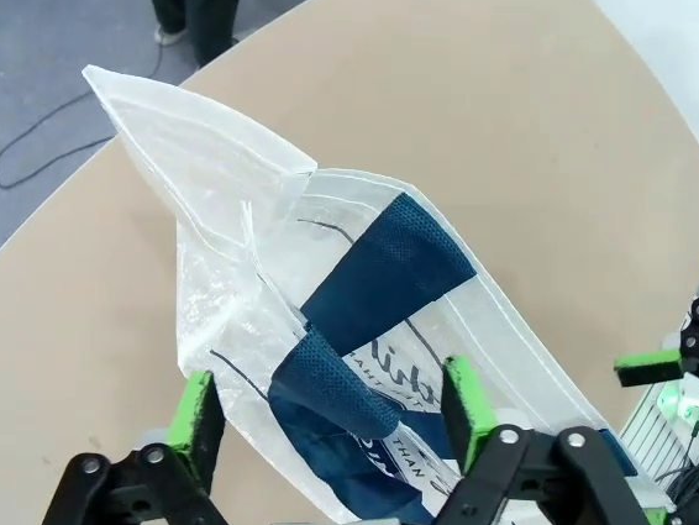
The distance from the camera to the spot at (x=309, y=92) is 0.394 m.
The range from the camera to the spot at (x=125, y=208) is 0.349 m.
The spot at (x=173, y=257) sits 0.354 m from the camera.
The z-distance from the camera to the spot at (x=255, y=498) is 0.342 m.
